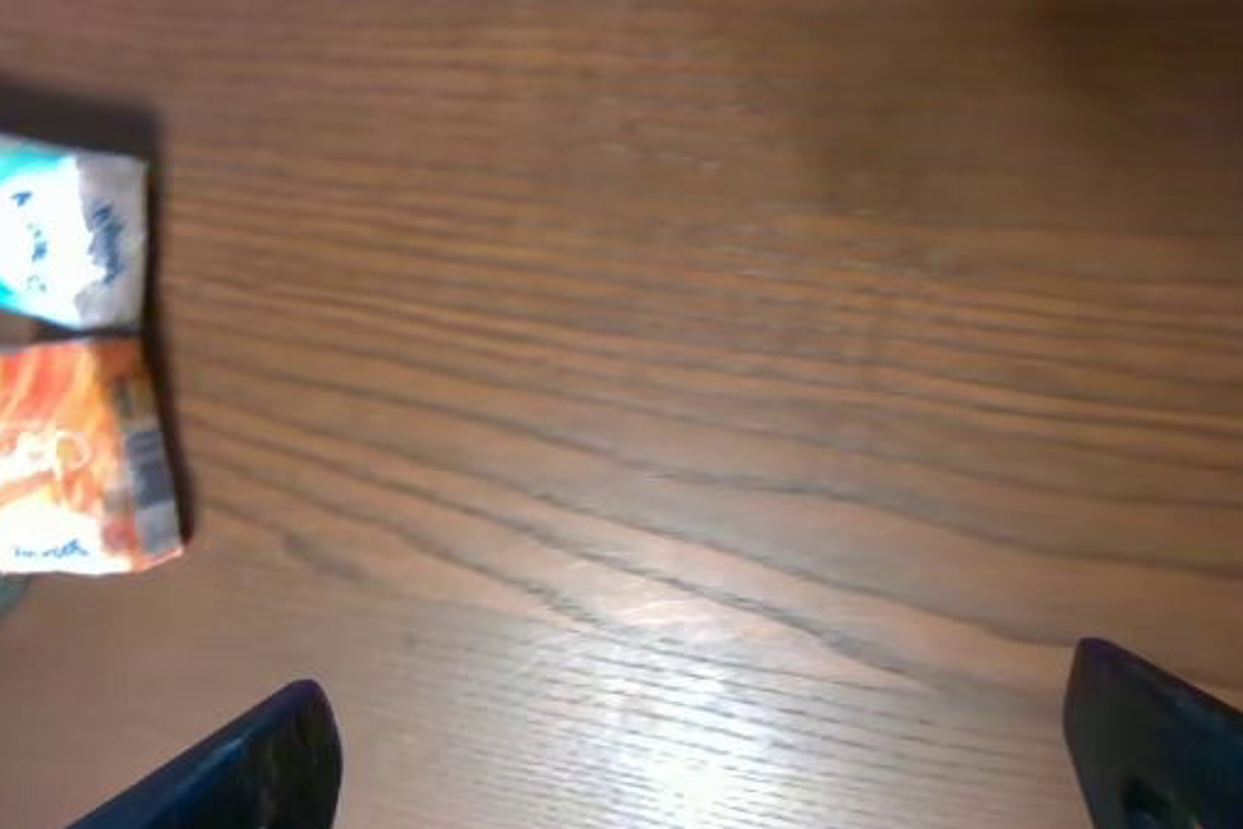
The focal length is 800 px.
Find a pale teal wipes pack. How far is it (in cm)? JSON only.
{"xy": [23, 209], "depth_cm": 22.5}
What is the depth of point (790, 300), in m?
0.215
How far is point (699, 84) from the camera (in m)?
0.210
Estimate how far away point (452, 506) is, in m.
0.247
